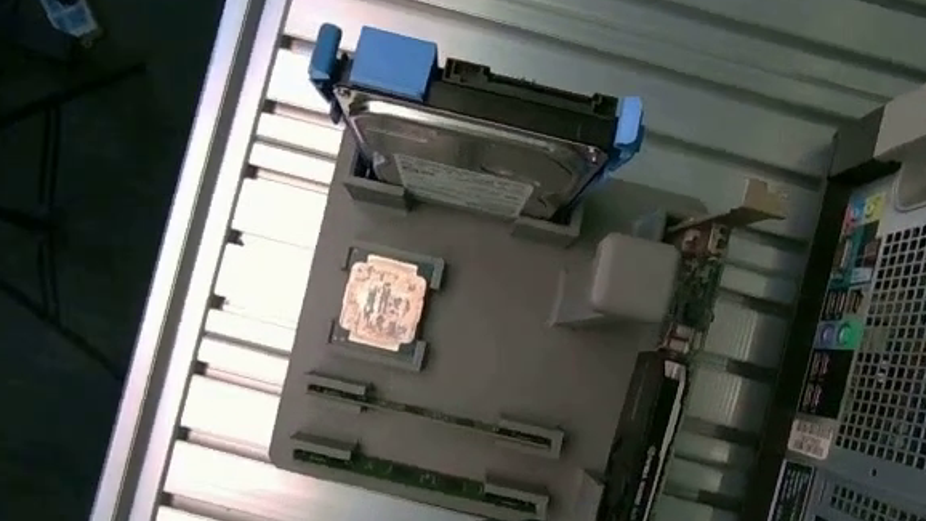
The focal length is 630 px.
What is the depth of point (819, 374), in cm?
34.3
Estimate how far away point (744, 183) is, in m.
0.375
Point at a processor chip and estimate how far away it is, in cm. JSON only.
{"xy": [385, 289], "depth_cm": 35.0}
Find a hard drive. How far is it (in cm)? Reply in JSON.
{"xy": [475, 138], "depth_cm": 22.8}
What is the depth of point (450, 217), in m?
0.364
